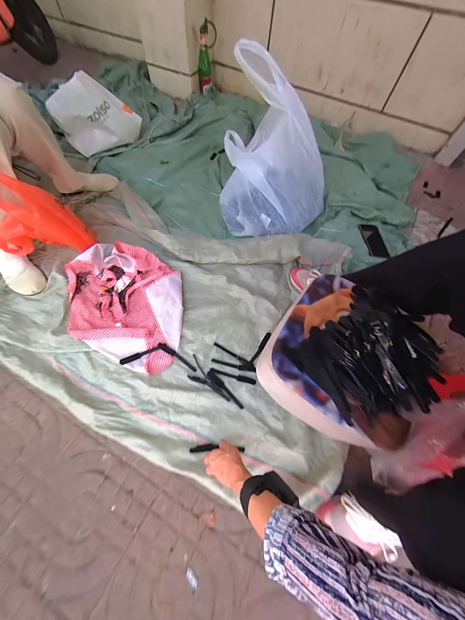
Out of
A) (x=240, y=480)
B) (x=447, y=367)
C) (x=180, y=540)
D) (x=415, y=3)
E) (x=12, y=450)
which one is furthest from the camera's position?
(x=415, y=3)

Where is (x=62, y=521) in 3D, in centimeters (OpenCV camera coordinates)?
(-38.1, 47.4, 48.8)

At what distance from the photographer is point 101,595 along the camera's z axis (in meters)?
0.44

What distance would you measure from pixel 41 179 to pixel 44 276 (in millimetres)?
543

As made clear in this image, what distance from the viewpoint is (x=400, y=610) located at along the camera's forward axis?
16.8cm

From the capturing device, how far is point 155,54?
50.02 inches

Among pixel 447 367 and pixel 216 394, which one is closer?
pixel 216 394

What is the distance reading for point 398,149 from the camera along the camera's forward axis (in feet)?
3.69

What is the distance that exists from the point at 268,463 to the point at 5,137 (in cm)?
100.6

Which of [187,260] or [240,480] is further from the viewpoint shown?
[187,260]

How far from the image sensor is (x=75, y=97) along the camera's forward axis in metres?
0.82

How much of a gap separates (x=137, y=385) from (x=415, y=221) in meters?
1.24

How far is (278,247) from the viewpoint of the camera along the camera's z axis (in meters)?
0.76

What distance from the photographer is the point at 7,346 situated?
2.075 ft

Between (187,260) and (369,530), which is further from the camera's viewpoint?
(187,260)

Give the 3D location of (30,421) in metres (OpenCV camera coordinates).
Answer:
(-0.527, 0.292, 0.568)

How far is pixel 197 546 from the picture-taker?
47.0cm

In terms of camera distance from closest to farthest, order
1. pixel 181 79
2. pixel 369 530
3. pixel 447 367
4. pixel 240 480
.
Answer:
pixel 240 480 → pixel 369 530 → pixel 447 367 → pixel 181 79

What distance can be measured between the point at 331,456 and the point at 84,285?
892 mm

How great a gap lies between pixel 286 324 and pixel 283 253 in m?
0.41

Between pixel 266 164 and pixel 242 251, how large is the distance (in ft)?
1.17

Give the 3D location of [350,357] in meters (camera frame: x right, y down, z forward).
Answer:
(0.184, 0.074, 0.339)

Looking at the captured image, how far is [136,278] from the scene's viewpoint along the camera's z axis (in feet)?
2.45
